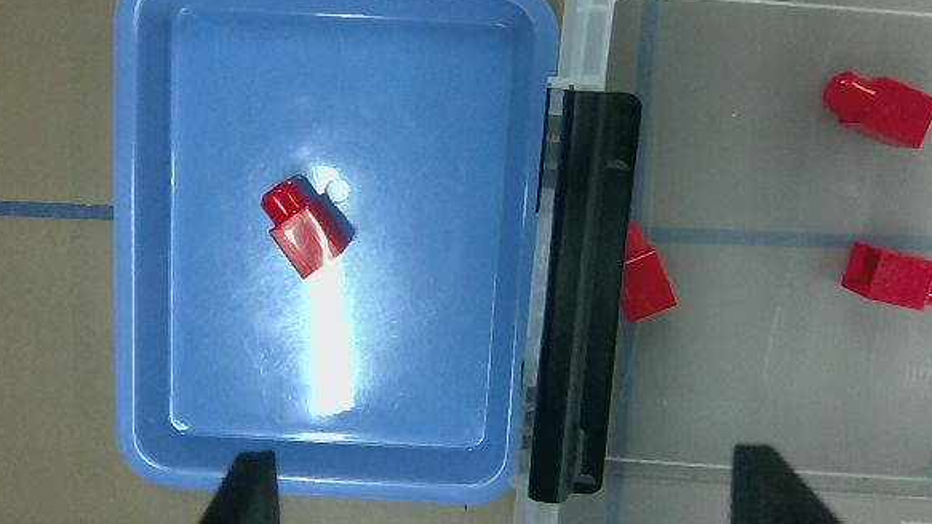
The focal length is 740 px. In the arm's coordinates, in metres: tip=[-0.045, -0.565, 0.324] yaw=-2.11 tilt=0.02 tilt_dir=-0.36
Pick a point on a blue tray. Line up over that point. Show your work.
Blue tray: at (390, 87)
Going straight down, the gripper lands at: (467, 241)
Gap right in the picture ≈ -0.046 m
Gap up in the picture ≈ 0.101 m
Picture right, in the arm's axes = (cos(yaw), sin(yaw)) = (cos(-2.11), sin(-2.11)) = (-0.513, -0.858)
Picture up, in the arm's axes = (-sin(yaw), cos(yaw)) = (0.858, -0.513)
Move = gap right × picture right + gap up × picture up = -0.046 × (-0.513, -0.858) + 0.101 × (0.858, -0.513) = (0.110, -0.012) m
New position = tip + move = (-0.045, -0.565) + (0.110, -0.012) = (0.065, -0.577) m
Length of the move = √(0.110² + (-0.012)²) = 0.111 m
Lined up already (within 0.02 m)? 0.111 ≥ 0.02, so no
